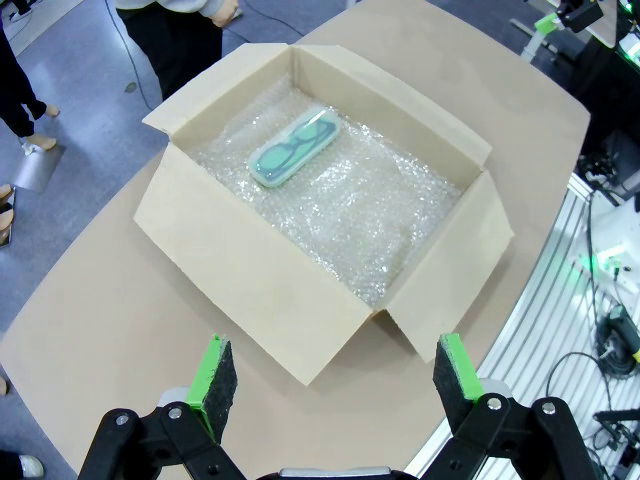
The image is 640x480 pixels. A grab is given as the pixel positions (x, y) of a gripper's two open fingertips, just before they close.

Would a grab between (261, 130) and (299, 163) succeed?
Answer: No

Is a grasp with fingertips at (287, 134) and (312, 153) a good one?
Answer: No

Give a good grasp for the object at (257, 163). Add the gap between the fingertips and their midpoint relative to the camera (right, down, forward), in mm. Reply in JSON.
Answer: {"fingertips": [[275, 131], [316, 164]], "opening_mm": 90, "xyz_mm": [-38, -152, 547]}

